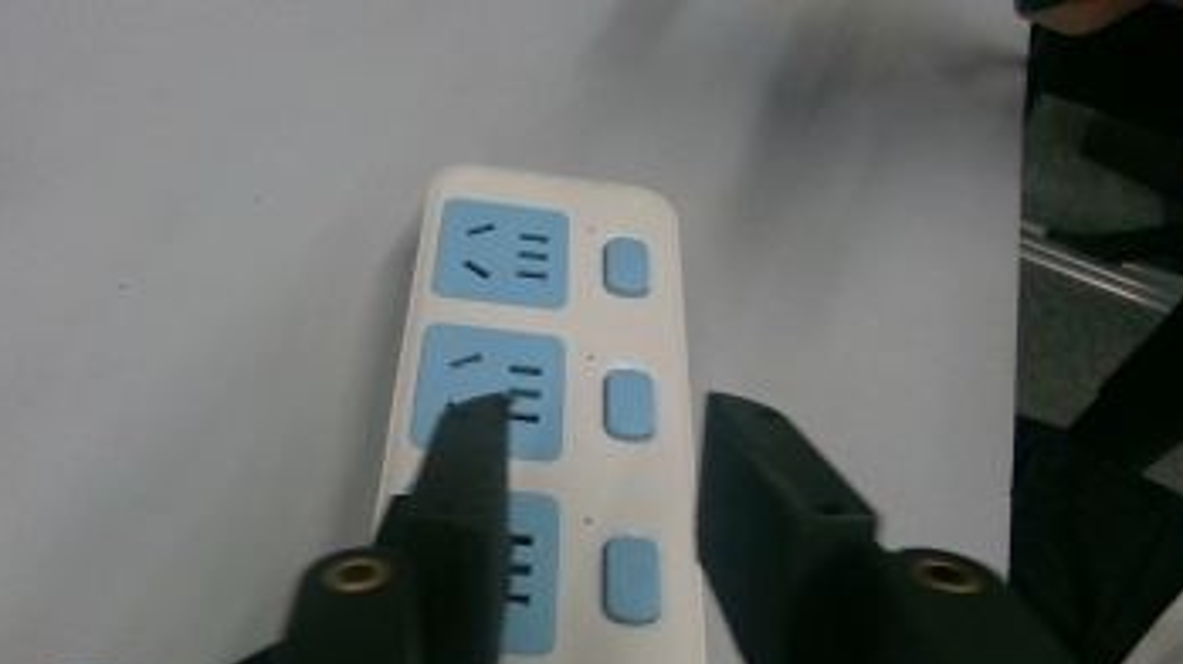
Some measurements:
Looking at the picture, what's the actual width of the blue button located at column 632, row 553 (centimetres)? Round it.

1 centimeter

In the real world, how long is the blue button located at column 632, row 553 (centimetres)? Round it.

2 centimeters

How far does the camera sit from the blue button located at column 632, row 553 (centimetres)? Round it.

16 centimeters

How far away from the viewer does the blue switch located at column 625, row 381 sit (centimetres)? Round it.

18 centimeters

